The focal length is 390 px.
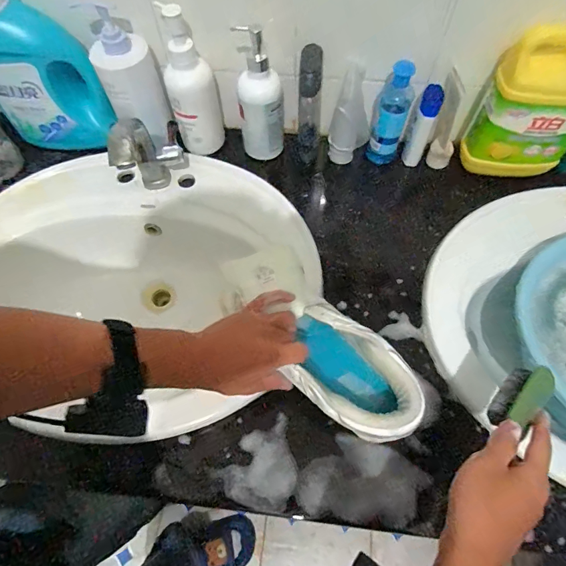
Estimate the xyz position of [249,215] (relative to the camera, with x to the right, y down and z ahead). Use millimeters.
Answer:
(-50, -102, 593)

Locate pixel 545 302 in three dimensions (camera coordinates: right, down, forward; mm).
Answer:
(356, 27, 531)

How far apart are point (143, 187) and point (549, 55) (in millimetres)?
586

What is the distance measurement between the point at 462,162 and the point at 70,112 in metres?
0.634

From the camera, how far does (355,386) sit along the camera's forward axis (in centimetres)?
49.4

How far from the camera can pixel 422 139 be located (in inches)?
25.22

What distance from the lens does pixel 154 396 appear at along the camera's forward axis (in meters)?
0.490

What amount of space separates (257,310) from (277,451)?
18.5 cm

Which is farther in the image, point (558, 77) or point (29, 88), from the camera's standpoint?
point (29, 88)

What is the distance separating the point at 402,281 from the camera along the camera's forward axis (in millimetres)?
569

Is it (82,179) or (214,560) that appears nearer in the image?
(82,179)

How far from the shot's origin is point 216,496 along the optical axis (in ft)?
1.508

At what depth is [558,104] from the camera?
51.0cm

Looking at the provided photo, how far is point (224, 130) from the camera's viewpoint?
693 millimetres

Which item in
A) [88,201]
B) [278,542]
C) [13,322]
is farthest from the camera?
[278,542]

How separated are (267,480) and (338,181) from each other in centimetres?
46.7

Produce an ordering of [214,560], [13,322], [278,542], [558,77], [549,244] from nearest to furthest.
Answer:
[13,322] < [558,77] < [549,244] < [214,560] < [278,542]

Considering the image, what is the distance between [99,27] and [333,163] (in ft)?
1.277

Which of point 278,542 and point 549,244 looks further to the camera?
point 278,542

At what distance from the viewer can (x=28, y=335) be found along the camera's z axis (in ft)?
0.978

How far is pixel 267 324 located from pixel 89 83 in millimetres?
486

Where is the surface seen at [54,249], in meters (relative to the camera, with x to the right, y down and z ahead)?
(-0.378, -0.055, 0.648)

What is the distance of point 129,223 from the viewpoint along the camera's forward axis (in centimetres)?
63.8
